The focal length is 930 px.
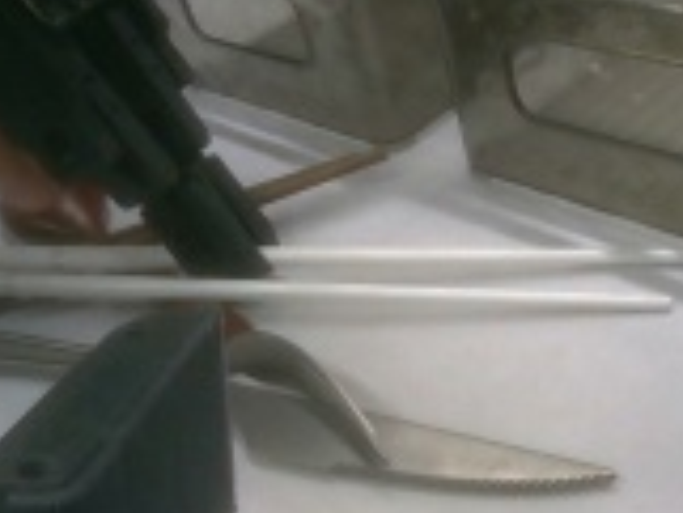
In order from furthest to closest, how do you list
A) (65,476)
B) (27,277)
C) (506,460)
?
(27,277) > (506,460) > (65,476)

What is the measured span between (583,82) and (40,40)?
15.6 cm

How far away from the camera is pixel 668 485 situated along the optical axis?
8.28 inches

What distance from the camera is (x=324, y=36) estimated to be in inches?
13.83

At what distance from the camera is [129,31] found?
29.5cm

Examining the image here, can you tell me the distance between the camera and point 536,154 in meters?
0.31

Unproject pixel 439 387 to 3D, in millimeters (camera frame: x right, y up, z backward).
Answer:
(28, -37, -257)

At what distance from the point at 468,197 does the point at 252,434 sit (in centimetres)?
12.1

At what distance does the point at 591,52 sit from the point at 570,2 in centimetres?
2.0

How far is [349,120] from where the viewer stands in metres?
0.37

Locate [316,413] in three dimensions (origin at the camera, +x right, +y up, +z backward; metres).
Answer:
(-0.006, -0.043, -0.253)

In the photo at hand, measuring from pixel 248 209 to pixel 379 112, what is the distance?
3.06 inches

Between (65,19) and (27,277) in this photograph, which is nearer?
(65,19)

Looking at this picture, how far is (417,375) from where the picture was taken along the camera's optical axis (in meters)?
0.26

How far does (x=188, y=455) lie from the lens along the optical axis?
87mm

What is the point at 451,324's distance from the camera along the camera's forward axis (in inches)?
10.90

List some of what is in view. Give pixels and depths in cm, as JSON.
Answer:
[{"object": "serrated knife", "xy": [447, 460], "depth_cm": 23.0}]

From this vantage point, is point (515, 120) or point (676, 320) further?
point (515, 120)
